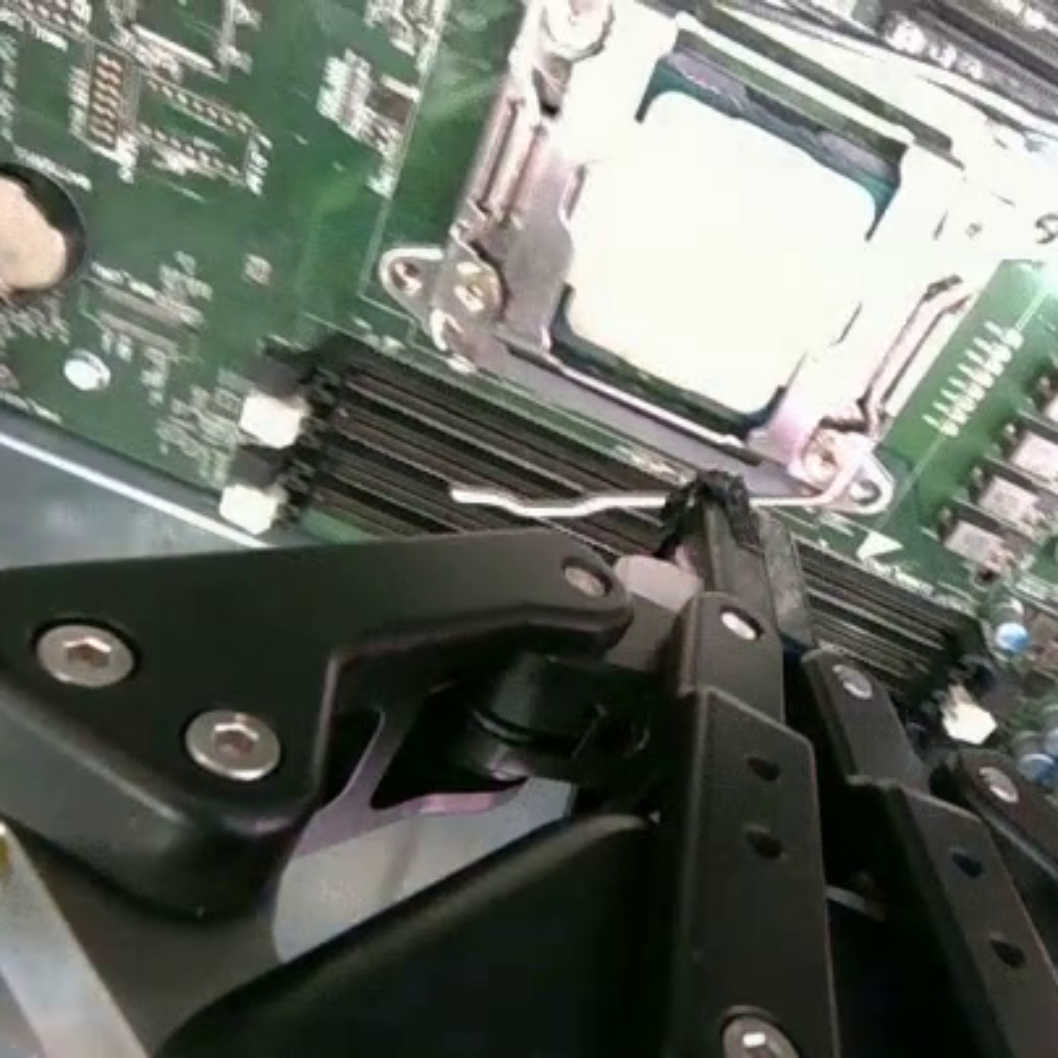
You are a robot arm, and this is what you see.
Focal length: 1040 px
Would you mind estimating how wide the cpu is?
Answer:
1.9 inches.
